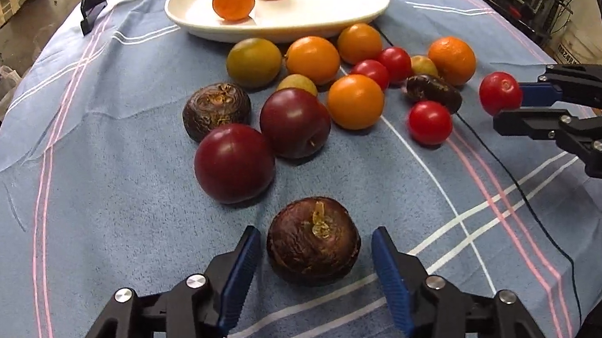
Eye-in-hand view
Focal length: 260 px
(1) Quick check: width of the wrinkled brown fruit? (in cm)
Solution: 3.9 cm
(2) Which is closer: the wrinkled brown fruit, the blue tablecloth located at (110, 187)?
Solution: The wrinkled brown fruit
